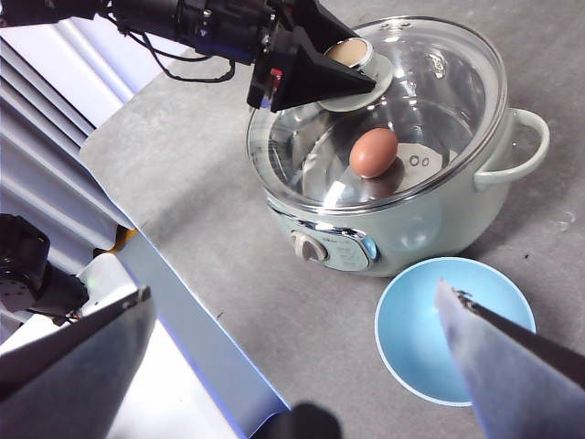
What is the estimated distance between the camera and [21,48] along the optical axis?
1199 mm

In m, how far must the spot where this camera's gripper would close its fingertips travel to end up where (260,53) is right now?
0.244

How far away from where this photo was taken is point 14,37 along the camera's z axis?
1175 millimetres

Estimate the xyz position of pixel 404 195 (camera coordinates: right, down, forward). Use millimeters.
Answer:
(80, -18, 317)

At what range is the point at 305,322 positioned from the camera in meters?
0.438

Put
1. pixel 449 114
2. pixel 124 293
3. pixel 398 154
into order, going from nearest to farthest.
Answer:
pixel 449 114 → pixel 398 154 → pixel 124 293

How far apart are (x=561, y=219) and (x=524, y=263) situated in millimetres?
60

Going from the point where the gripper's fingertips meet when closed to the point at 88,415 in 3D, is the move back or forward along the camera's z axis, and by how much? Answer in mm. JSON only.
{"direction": "back", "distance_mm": 40}

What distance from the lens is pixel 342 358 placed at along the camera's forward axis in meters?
0.404

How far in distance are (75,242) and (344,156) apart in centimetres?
149.6

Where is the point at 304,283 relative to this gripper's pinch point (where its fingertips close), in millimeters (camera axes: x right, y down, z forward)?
(6, 48, 331)

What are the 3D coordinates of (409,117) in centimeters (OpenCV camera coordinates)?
(12.3, -11.4, 46.7)

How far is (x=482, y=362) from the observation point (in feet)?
0.350

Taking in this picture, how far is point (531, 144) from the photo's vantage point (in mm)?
452

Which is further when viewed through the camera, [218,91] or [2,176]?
[2,176]

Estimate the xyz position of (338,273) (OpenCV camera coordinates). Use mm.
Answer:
(43, 61, 456)

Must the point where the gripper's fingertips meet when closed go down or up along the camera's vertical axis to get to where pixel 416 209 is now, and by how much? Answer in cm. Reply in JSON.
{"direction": "up", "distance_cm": 3.2}

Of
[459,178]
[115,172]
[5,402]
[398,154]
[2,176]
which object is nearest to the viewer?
[5,402]

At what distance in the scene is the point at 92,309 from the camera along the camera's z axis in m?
0.552

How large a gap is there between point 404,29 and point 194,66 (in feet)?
1.739

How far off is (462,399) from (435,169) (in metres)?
0.226

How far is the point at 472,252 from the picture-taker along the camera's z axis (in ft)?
1.356

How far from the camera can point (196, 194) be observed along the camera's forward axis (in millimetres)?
614

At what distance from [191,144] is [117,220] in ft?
3.971

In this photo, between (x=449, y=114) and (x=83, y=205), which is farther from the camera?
(x=83, y=205)

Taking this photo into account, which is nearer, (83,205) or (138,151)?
(138,151)

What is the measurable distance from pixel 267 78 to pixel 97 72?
49.59 inches
